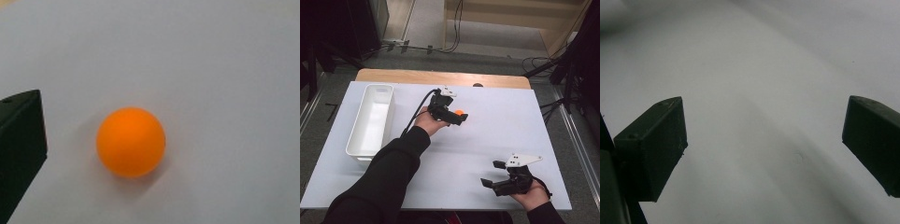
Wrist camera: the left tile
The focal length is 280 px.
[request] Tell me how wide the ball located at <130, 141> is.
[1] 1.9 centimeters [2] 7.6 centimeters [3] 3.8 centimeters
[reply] [3]
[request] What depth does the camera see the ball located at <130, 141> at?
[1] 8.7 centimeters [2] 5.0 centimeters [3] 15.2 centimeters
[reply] [3]
